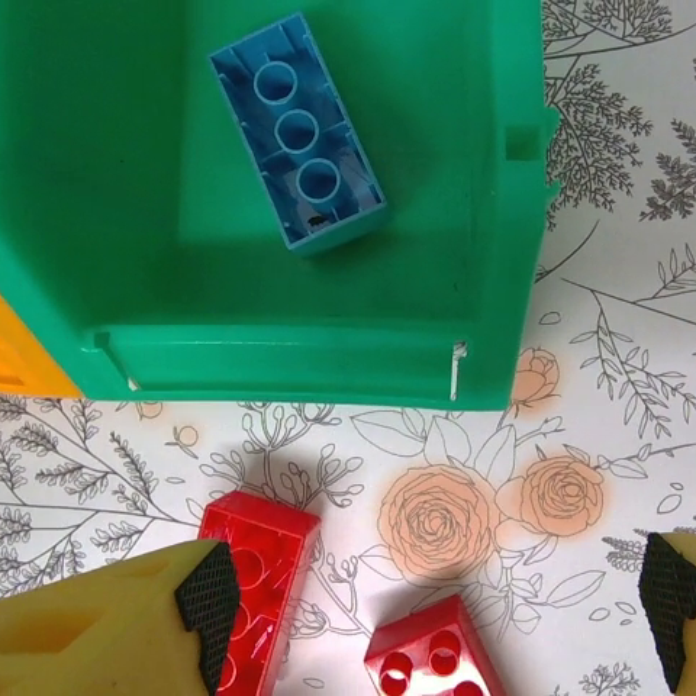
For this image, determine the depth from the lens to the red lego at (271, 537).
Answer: 6.5in
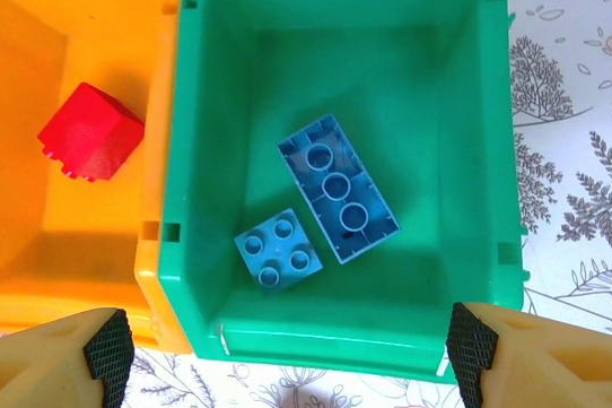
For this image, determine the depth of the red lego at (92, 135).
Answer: 8.8in
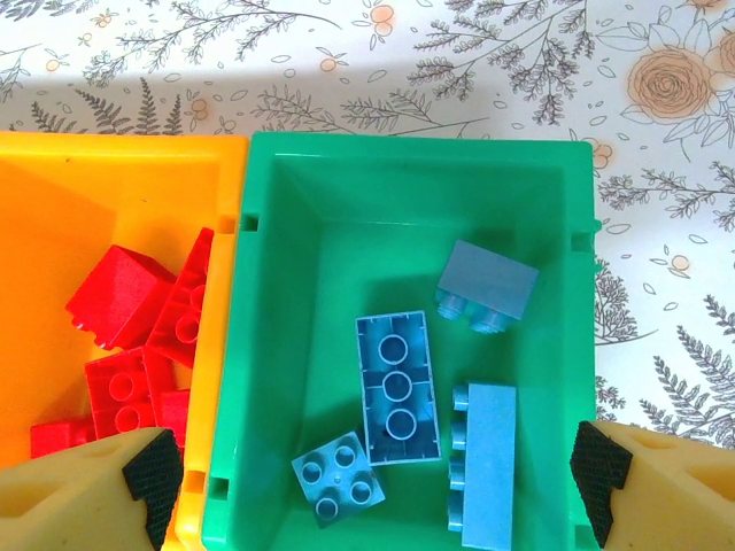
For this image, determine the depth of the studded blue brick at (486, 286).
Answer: 6.2in
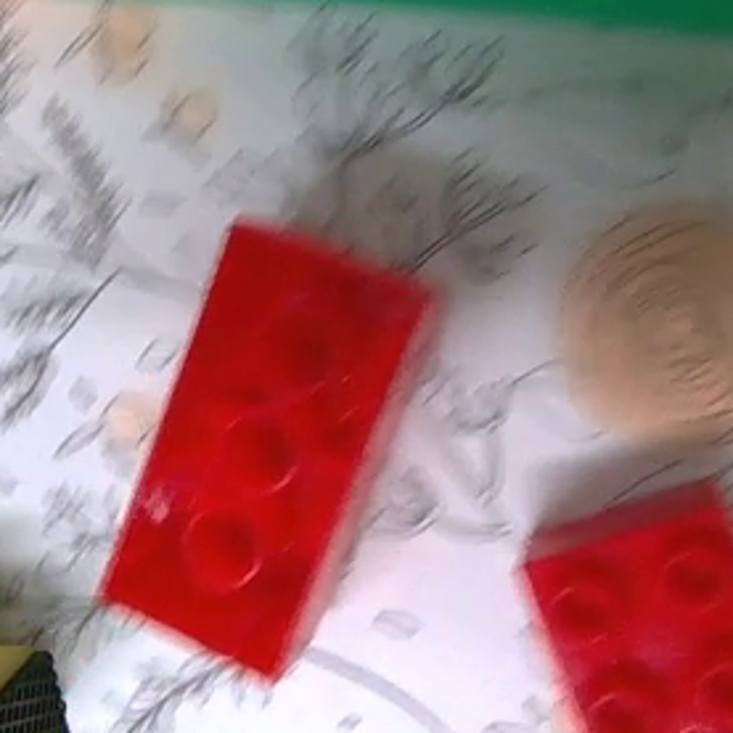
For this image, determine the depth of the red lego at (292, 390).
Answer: 6.1in
